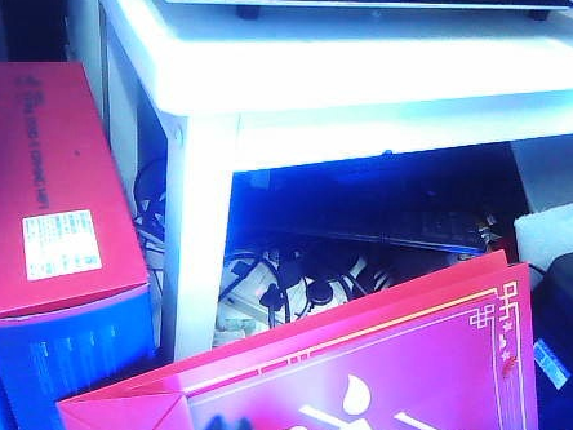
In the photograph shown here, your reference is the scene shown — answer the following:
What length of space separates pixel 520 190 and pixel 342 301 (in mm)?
361

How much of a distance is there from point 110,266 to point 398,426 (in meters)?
0.288

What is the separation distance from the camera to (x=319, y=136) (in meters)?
0.450

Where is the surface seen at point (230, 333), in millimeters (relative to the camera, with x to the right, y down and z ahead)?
(-66, 140, 696)

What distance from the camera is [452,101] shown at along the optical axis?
0.480 meters

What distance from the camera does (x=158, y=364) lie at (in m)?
0.532

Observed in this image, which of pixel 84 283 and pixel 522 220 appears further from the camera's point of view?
pixel 522 220

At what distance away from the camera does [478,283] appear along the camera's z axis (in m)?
0.522

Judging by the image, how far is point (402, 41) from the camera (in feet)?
1.468

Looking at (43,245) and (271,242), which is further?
(271,242)

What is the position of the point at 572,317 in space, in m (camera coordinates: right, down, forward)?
(0.299, 0.106, 0.619)

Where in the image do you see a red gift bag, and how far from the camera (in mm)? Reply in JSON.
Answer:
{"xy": [381, 399], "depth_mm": 509}

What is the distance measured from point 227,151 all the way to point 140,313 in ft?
0.440

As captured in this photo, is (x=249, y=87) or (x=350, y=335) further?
(x=350, y=335)

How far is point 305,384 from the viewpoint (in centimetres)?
47.5

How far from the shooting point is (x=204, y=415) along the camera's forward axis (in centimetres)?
44.7

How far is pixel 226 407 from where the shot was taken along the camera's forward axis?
0.452 meters

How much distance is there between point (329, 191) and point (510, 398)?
15.15 inches
